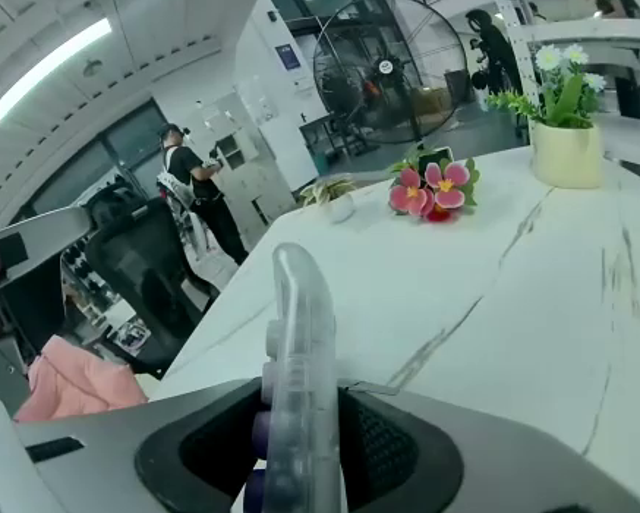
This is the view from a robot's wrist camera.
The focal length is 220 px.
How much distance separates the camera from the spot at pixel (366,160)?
277.1 centimetres or so.
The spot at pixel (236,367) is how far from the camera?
I'd estimate 20.9 centimetres.
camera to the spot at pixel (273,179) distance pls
295.5 centimetres, roughly.
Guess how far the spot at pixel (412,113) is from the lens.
It's about 105.9 centimetres away.
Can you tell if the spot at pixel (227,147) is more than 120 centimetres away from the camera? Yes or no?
Yes
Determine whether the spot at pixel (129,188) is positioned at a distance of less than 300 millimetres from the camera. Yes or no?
No
